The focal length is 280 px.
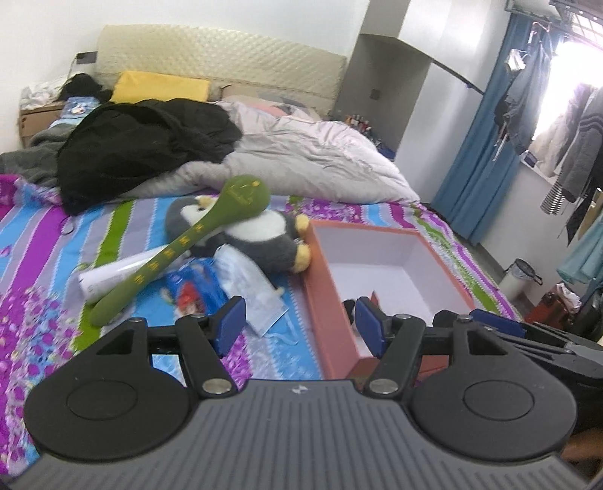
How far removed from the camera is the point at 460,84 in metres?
1.757

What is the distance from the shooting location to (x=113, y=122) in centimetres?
60.2

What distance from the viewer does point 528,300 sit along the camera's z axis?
5.611ft

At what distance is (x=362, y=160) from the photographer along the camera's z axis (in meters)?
1.271

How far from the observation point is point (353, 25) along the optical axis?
1.711 m

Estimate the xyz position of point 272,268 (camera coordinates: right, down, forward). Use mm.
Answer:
(-54, 62, 541)

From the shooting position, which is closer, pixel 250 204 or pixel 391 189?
pixel 250 204

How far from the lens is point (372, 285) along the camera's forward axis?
65.8 centimetres

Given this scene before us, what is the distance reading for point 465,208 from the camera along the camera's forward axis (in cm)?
219.3

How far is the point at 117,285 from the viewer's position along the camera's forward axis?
1.365 ft

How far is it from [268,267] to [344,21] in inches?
82.08

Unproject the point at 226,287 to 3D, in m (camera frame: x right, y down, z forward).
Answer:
(-0.128, 0.087, 0.471)

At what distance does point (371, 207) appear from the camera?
944 mm

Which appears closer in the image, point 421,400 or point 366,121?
point 421,400

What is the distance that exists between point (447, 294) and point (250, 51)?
6.210 feet

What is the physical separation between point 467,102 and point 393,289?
212.7 centimetres

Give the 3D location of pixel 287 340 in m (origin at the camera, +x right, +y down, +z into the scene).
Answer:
(-0.023, 0.182, 0.473)

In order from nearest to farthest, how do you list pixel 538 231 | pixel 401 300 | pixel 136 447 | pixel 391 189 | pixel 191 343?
pixel 136 447, pixel 191 343, pixel 401 300, pixel 391 189, pixel 538 231

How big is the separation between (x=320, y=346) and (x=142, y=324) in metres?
0.424

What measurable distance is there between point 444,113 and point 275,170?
1830 mm

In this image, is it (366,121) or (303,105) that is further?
(366,121)

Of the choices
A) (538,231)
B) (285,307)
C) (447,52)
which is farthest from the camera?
(538,231)

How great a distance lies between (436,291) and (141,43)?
2102 mm
